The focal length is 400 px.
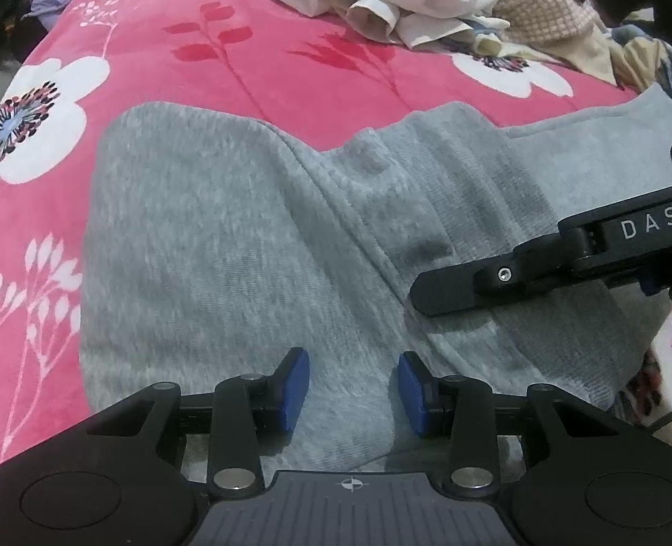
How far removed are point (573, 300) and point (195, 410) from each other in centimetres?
14.3

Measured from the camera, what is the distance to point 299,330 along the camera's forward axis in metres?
0.14

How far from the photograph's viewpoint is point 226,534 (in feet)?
0.16

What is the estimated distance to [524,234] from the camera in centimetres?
15.1

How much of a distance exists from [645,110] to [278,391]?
0.57m

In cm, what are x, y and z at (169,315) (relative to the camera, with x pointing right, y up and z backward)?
(-6.1, -1.6, -13.9)

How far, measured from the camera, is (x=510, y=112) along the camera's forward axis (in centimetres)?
34.2

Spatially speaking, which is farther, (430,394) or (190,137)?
(190,137)

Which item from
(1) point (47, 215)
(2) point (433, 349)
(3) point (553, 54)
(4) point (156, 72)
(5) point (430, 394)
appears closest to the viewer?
(5) point (430, 394)

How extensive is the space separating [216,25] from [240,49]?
90 mm

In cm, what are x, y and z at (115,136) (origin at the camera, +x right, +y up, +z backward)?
(-10.1, 6.1, -15.6)

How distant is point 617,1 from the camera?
0.69 meters

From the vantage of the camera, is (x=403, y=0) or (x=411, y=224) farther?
(x=403, y=0)

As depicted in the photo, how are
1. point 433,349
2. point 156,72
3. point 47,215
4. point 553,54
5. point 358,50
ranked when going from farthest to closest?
point 553,54 → point 358,50 → point 156,72 → point 47,215 → point 433,349

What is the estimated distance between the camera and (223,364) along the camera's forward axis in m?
0.14

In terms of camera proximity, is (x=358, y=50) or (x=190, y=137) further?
(x=358, y=50)

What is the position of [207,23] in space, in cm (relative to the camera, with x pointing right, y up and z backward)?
(-16.1, 30.3, -40.6)

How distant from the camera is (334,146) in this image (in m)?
0.27

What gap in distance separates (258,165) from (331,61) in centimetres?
27.2

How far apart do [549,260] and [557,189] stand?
173 mm

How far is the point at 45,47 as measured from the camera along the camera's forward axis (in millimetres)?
378

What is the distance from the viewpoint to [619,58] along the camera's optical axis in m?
0.51

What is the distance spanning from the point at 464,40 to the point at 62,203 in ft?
1.51
